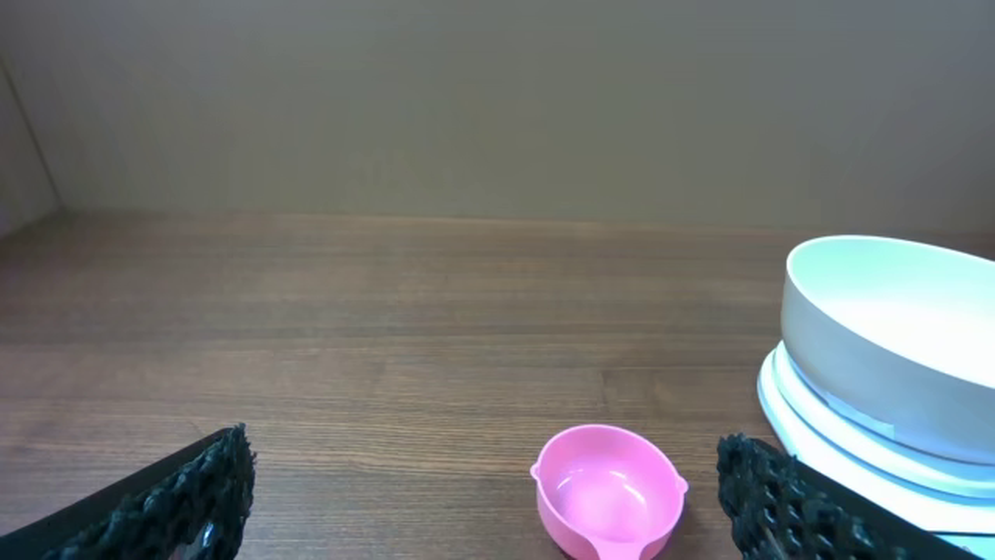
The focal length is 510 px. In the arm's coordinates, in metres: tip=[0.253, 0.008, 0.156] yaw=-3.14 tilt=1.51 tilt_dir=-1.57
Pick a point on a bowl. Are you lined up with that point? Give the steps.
Bowl: at (890, 297)
Spot straight below the gripper: below the picture
Gap right in the picture ≈ 0.278 m
Gap up in the picture ≈ 0.238 m
Picture right, in the arm's axes = (cos(yaw), sin(yaw)) = (cos(-3.14), sin(-3.14)) = (-1.000, -0.002)
Picture up, in the arm's axes = (-sin(yaw), cos(yaw)) = (0.002, -1.000)
Move = gap right × picture right + gap up × picture up = 0.278 × (-1.000, -0.002) + 0.238 × (0.002, -1.000) = (-0.278, -0.239) m
Target = tip + move = (0.253, 0.008) + (-0.278, -0.239) = (-0.025, -0.231) m
Distance to move = √((-0.278)² + (-0.239)²) = 0.367 m
Lined up (within 0.02 m)? 0.367 ≥ 0.02, so no
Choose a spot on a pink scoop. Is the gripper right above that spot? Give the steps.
Pink scoop: at (610, 483)
Spot straight below the gripper: below the picture
Gap right in the picture ≈ 0.065 m
Gap up in the picture ≈ 0.123 m
Picture right, in the arm's axes = (cos(yaw), sin(yaw)) = (cos(-3.14), sin(-3.14)) = (-1.000, -0.002)
Picture up, in the arm's axes = (-sin(yaw), cos(yaw)) = (0.002, -1.000)
Move = gap right × picture right + gap up × picture up = 0.065 × (-1.000, -0.002) + 0.123 × (0.002, -1.000) = (-0.065, -0.123) m
Target = tip + move = (0.253, 0.008) + (-0.065, -0.123) = (0.188, -0.115) m
Distance to move = √((-0.065)² + (-0.123)²) = 0.139 m
Lined up (within 0.02 m)? 0.139 ≥ 0.02, so no
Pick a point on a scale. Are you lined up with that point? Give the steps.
Scale: at (935, 489)
Spot straight below the gripper: below the picture
Gap right in the picture ≈ 0.230 m
Gap up in the picture ≈ 0.109 m
Picture right, in the arm's axes = (cos(yaw), sin(yaw)) = (cos(-3.14), sin(-3.14)) = (-1.000, -0.002)
Picture up, in the arm's axes = (-sin(yaw), cos(yaw)) = (0.002, -1.000)
Move = gap right × picture right + gap up × picture up = 0.230 × (-1.000, -0.002) + 0.109 × (0.002, -1.000) = (-0.230, -0.109) m
Target = tip + move = (0.253, 0.008) + (-0.230, -0.109) = (0.023, -0.101) m
Distance to move = √((-0.230)² + (-0.109)²) = 0.255 m
Lined up (within 0.02 m)? 0.255 ≥ 0.02, so no
